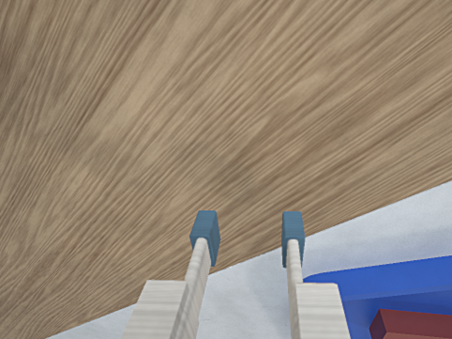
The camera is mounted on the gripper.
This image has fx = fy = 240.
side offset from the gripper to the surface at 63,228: left 13 centimeters
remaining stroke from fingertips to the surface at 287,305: 1 centimeter
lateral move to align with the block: right 12 centimeters
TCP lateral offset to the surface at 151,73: left 4 centimeters
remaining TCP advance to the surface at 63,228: 2 centimeters
